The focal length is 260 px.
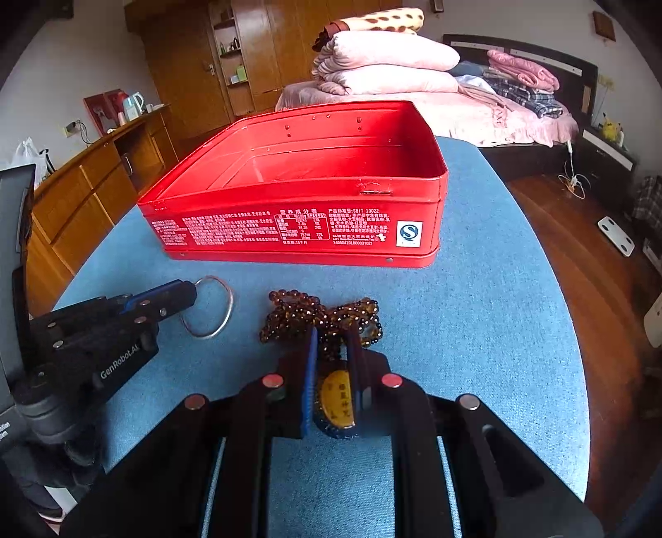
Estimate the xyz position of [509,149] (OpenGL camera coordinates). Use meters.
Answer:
(0.927, 0.634, -0.967)

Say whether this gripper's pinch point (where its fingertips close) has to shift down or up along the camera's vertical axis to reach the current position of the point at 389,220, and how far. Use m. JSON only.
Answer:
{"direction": "up", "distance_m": 0.066}

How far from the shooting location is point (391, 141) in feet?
1.012

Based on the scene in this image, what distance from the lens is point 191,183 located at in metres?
0.241

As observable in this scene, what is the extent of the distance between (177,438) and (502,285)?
19.2cm

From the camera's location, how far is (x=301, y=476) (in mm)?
91

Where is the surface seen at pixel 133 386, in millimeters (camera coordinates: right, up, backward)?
(-143, -83, -128)

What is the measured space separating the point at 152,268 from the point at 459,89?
148.5 centimetres

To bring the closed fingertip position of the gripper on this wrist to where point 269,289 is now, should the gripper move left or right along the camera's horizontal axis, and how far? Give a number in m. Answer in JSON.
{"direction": "left", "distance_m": 0.044}

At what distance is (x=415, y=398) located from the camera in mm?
64

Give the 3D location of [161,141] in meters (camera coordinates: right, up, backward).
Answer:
(-1.376, 1.055, -1.518)

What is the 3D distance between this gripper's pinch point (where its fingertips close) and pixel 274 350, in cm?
3.8

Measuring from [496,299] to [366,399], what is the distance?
125 mm

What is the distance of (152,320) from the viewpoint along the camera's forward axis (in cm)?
10.4

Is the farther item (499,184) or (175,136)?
(175,136)

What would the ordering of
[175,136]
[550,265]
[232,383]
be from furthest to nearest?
[175,136], [550,265], [232,383]

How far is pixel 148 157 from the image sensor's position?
4.587 ft

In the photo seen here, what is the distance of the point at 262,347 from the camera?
0.144 m

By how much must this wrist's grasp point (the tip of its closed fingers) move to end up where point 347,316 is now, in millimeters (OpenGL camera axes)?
(7, 13, -2)

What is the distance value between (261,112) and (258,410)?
3544 mm

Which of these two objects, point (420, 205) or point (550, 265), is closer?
point (420, 205)

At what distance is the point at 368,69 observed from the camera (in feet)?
2.707

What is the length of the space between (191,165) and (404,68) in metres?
1.112

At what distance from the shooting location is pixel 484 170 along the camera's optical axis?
263mm

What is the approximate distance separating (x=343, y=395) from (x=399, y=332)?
56 mm

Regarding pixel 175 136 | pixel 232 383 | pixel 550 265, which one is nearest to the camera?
pixel 232 383
